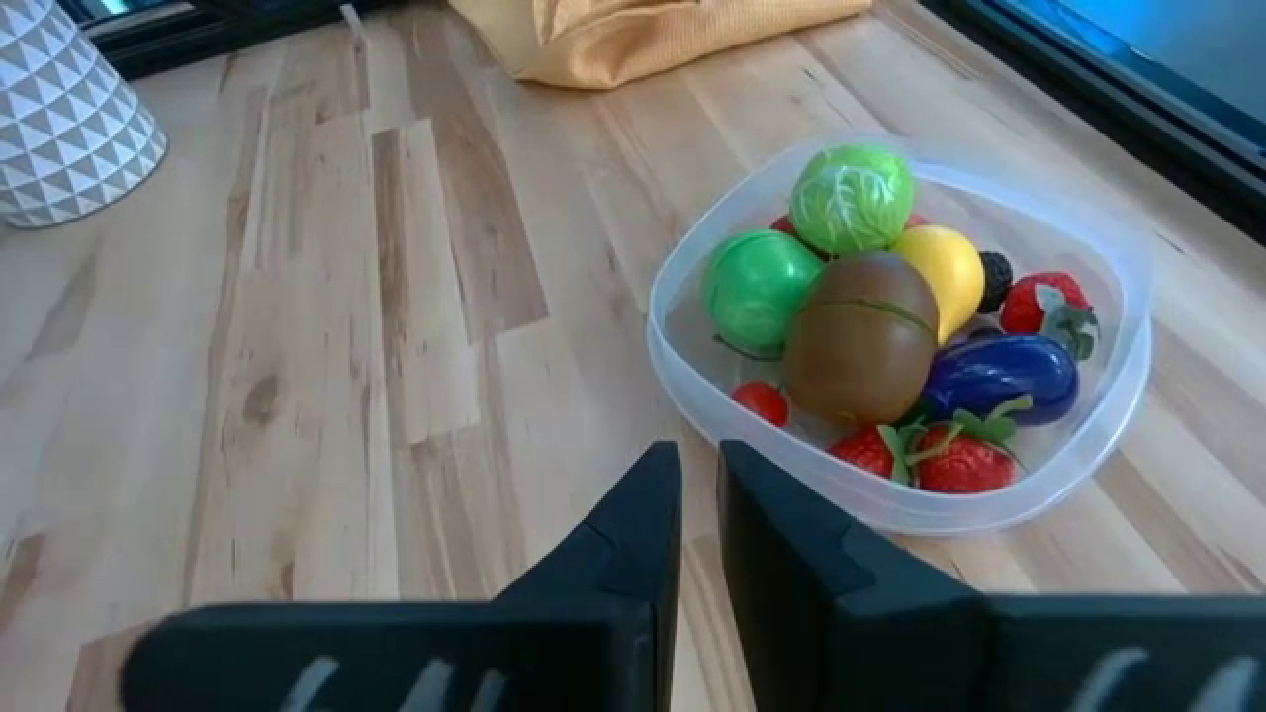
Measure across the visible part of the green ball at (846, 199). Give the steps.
Real size ≈ 4.8 cm
Edge pixels: (792, 199), (912, 199)
Size in the image = 912 - 792 = 120 px
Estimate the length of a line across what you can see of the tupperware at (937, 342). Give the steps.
Real size ≈ 18.4 cm
Edge pixels: (700, 218), (1117, 437)
Size in the image = √((1117 - 700)² + (437 - 218)²) = 471 px
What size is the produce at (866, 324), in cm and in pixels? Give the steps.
Real size ≈ 6.3 cm
Edge pixels: (834, 422), (891, 253)
Size in the image = √((891 - 834)² + (422 - 253)²) = 178 px
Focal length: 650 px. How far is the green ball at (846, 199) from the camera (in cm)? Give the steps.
Distance = focal length · real size / size in the image = 650 · 4.8 / 120 = 26.0 cm
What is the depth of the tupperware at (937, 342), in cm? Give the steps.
Distance = focal length · real size / size in the image = 650 · 18.4 / 471 = 25.4 cm
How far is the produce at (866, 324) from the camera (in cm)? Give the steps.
Distance = focal length · real size / size in the image = 650 · 6.3 / 178 = 23.0 cm
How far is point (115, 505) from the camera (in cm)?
30.4
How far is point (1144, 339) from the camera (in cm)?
24.8
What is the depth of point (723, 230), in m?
0.295
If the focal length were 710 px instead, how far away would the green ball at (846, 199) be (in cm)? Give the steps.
Distance = focal length · real size / size in the image = 710 · 4.8 / 120 = 28.4 cm
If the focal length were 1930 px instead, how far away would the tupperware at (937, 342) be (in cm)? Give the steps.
Distance = focal length · real size / size in the image = 1930 · 18.4 / 471 = 75.4 cm
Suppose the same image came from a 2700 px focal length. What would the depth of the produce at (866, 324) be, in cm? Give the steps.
Distance = focal length · real size / size in the image = 2700 · 6.3 / 178 = 95.6 cm
